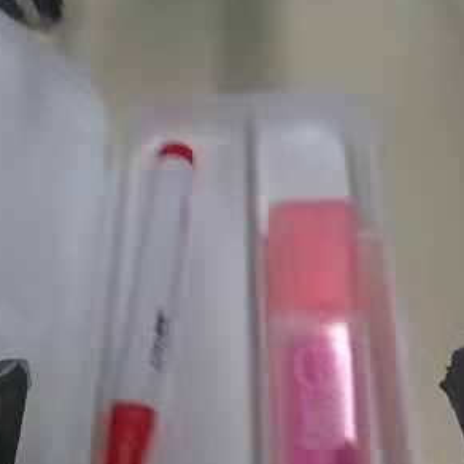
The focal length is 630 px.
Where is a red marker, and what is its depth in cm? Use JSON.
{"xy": [162, 247], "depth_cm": 20.7}
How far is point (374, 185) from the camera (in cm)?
21.8
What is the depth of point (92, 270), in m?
0.203
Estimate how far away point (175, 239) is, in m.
0.209
